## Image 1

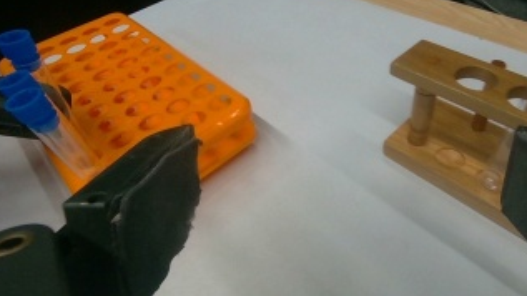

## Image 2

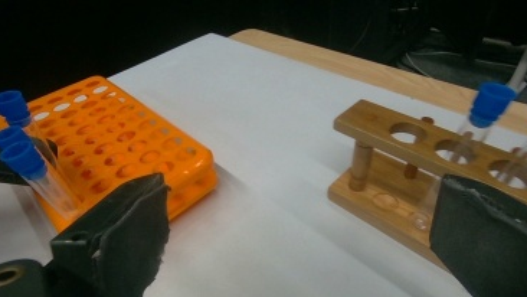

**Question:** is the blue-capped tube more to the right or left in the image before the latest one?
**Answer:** Left

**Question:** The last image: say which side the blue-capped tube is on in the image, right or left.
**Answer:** Left

